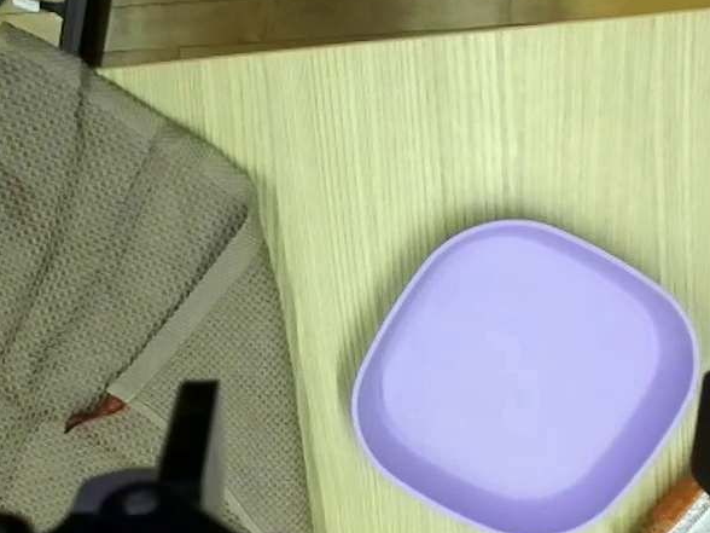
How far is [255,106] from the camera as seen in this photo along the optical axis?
51.9 cm

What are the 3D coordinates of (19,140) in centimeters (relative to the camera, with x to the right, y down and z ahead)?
(-19.9, -7.4, 51.5)

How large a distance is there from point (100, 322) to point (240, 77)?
0.565ft

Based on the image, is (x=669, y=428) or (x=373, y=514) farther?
(x=373, y=514)

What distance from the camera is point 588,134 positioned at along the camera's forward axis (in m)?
0.528

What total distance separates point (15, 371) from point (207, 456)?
18.13 inches

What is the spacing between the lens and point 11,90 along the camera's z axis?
50.9 centimetres

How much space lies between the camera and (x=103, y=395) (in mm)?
548

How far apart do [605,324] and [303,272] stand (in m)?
0.188

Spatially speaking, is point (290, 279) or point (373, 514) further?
point (373, 514)

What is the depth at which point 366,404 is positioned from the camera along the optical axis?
53.7cm

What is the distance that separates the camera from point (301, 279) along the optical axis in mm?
542

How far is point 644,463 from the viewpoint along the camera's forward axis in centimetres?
54.1

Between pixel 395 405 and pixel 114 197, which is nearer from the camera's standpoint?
pixel 114 197

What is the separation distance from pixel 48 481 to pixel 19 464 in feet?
0.072

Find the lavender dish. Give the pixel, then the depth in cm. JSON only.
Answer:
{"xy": [523, 376], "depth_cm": 55.7}

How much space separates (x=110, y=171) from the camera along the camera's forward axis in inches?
20.47

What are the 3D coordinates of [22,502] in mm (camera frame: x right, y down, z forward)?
(-222, 157, 566)
